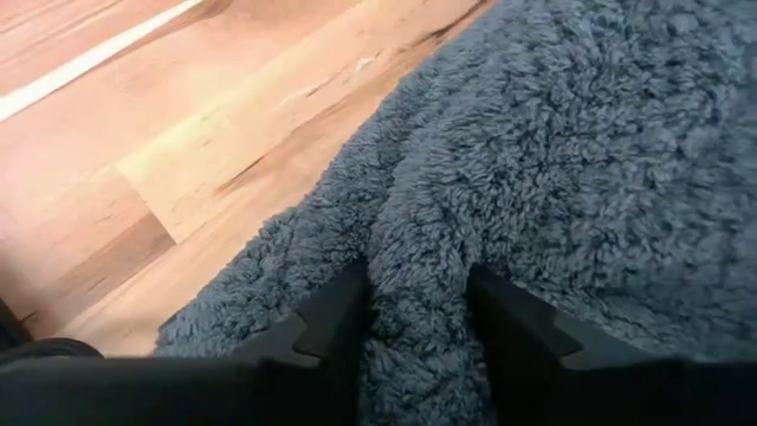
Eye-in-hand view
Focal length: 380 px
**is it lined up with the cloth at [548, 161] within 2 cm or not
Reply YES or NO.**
NO

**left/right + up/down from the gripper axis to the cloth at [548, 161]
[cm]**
right 3.8; up 3.3

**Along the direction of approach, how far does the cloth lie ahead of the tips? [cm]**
1.3

